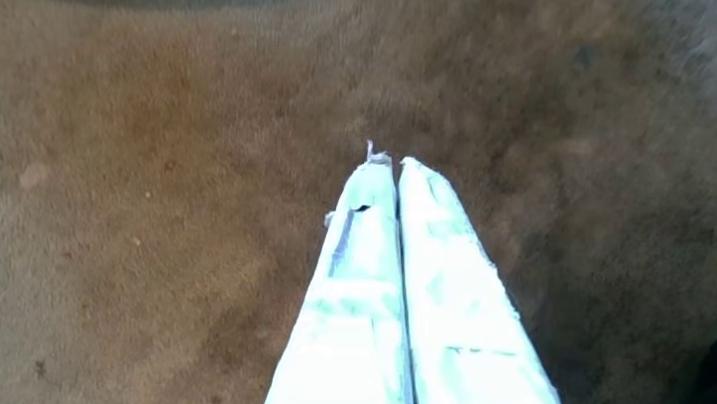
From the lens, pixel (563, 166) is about 57.3 centimetres away.
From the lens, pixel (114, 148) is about 56.3 centimetres away.
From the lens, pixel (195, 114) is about 56.4 centimetres away.
